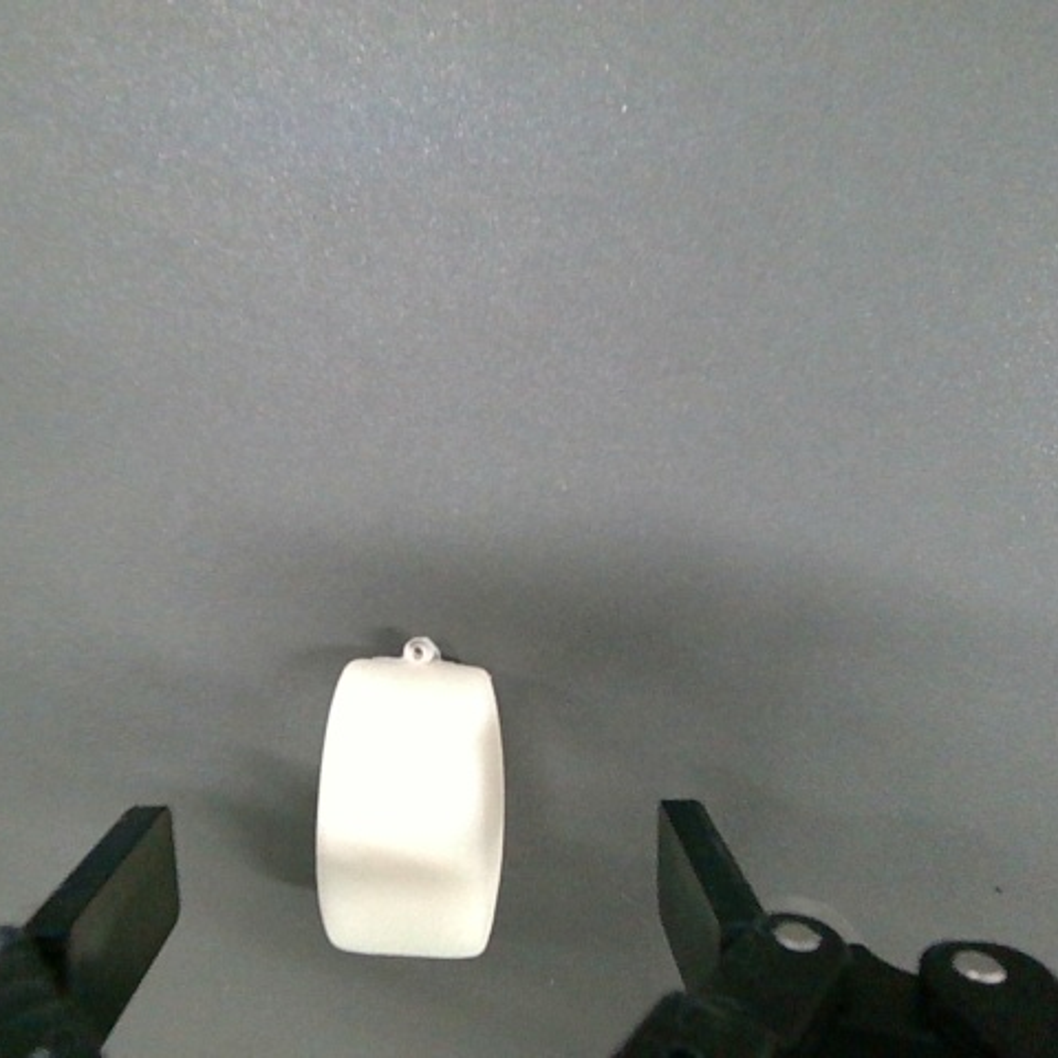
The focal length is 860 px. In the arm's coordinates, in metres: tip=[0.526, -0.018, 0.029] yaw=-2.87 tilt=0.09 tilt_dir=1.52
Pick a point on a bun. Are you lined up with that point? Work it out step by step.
Bun: at (408, 805)
Spot straight below the gripper: (421, 853)
Offset right in the image ≈ -0.002 m
Offset up in the image ≈ 0.010 m
Image right, in the arm's axes = (cos(yaw), sin(yaw)) = (cos(-2.87), sin(-2.87)) = (-0.963, -0.268)
Image up, in the arm's axes = (-sin(yaw), cos(yaw)) = (0.268, -0.963)
Move = offset right * image right + offset up * image up = -0.002 * (-0.963, -0.268) + 0.010 * (0.268, -0.963) = (0.005, -0.009) m
New position = tip + move = (0.526, -0.018) + (0.005, -0.009) = (0.531, -0.027) m
Length of the move = sqrt(0.005^2 + (-0.009)^2) = 0.010 m
Lined up (within 0.02 m)? 0.010 < 0.02, so yes
